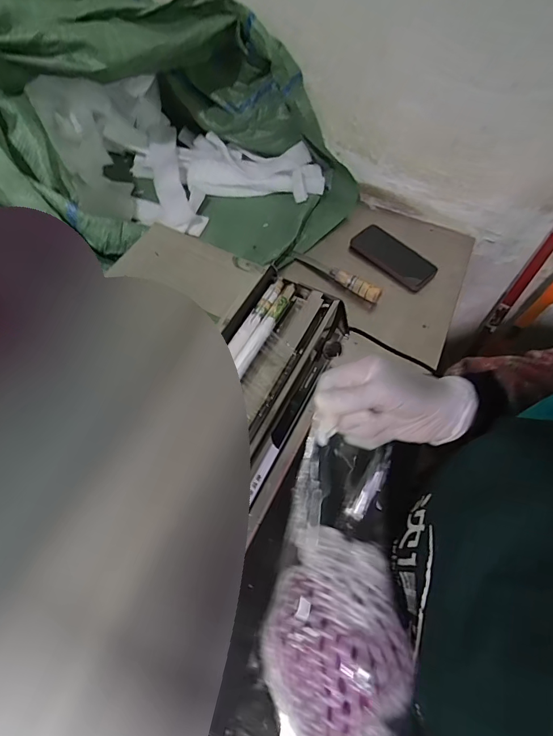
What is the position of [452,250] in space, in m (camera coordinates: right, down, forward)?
(0.334, -0.221, 0.793)

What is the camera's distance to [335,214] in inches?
32.64

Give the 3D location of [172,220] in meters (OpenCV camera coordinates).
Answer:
(-0.195, -0.276, 0.782)

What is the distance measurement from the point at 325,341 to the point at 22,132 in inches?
18.78

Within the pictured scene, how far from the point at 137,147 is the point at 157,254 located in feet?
1.494

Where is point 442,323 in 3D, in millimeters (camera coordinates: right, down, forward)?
(287, -75, 716)

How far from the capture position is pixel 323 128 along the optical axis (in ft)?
2.598

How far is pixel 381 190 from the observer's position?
2.811ft

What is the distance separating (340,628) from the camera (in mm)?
267

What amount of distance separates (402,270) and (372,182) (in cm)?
22.7

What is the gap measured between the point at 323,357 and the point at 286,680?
1.110ft

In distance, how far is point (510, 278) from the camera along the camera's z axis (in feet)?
2.843

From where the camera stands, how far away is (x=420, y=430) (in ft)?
1.169

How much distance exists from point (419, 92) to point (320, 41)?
19.3cm

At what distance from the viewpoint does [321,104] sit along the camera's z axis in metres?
0.763

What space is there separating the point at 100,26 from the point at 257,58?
0.268 metres

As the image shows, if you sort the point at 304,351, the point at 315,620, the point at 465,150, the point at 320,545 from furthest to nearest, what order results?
the point at 465,150, the point at 304,351, the point at 320,545, the point at 315,620

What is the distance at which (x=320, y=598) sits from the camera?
28.4 centimetres

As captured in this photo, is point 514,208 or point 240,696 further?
point 514,208

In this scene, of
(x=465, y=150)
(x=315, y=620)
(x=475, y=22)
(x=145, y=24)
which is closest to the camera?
(x=315, y=620)

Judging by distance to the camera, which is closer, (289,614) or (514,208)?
(289,614)

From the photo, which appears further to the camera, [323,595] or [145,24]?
[145,24]

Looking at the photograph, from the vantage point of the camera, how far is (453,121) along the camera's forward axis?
71.6 centimetres
